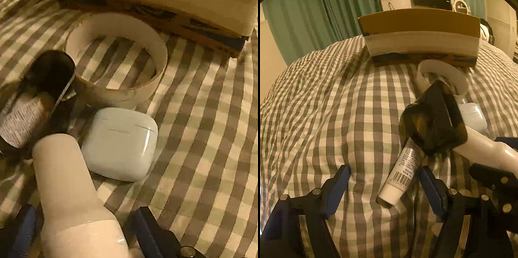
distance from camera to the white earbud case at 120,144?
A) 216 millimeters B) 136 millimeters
B
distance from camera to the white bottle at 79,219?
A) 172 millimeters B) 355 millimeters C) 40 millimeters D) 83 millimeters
D
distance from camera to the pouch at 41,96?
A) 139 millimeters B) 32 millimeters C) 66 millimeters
A
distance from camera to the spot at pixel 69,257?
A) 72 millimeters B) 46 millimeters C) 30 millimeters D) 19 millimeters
A
